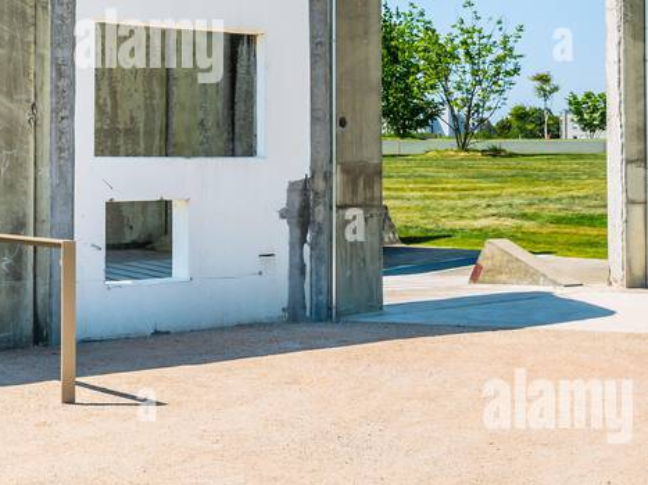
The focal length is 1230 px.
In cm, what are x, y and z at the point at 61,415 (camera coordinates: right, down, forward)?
(-148, 98, 693)

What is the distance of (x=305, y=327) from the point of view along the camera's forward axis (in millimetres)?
11002

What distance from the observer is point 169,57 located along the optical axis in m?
14.6

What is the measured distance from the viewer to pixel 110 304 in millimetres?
9943

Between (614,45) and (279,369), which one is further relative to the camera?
(614,45)

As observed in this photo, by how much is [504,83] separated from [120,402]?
6004 centimetres

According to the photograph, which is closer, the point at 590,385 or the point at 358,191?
the point at 590,385

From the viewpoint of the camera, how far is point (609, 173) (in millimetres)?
14479

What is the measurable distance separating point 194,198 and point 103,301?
1218mm

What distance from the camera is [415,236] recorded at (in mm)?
23452

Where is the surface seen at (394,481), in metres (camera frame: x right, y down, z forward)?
(0.30, 1.06, 5.76)

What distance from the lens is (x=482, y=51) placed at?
6532 centimetres

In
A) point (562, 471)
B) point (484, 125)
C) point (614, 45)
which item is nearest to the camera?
point (562, 471)

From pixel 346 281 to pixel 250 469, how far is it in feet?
19.4

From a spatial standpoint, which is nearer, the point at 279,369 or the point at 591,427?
the point at 591,427

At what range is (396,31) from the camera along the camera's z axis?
63.1 m

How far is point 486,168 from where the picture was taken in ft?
168

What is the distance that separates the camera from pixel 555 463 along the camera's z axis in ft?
20.4

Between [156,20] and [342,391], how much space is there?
149 inches

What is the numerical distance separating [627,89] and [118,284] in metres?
6.83

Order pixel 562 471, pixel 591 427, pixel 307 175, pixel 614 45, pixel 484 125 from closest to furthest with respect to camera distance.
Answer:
pixel 562 471 < pixel 591 427 < pixel 307 175 < pixel 614 45 < pixel 484 125

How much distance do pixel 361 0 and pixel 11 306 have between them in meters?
4.67

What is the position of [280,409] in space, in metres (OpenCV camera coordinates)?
(-0.26, 0.97, 7.37)
